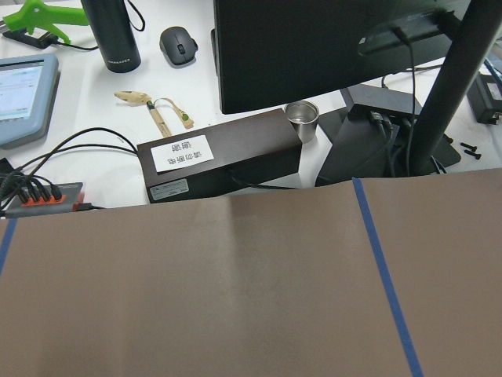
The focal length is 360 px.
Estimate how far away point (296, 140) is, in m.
0.526
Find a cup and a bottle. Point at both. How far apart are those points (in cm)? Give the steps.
Cup: pixel (302, 113), depth ≈ 59.4 cm
Bottle: pixel (107, 15), depth ≈ 63.0 cm
Gap across the image ≈ 37.9 cm
Depth gap = 63.0 - 59.4 = 3.6 cm
Straight-line distance = √(gap across the image² + depth gap²) = √(37.9² + 3.6²) = 38.1 cm
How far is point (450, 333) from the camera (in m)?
0.338
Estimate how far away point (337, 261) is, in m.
0.380
